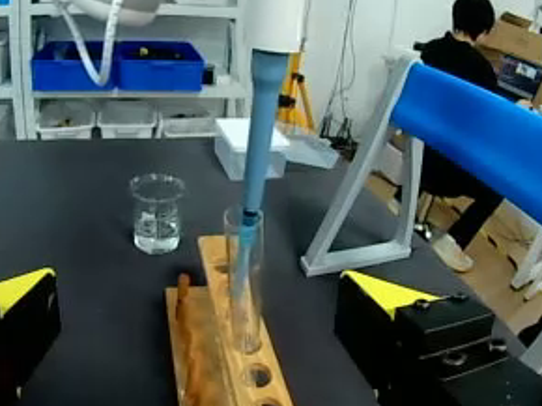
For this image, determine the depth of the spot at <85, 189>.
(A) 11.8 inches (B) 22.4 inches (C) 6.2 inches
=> (B)
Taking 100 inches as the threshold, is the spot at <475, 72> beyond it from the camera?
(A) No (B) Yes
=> (A)
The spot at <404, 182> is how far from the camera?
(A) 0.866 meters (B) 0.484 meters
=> (B)
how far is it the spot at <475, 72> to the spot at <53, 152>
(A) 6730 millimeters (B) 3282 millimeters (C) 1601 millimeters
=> (C)
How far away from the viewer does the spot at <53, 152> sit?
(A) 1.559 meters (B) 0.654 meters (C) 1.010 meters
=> (B)
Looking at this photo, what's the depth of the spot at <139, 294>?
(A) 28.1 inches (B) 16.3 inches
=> (B)
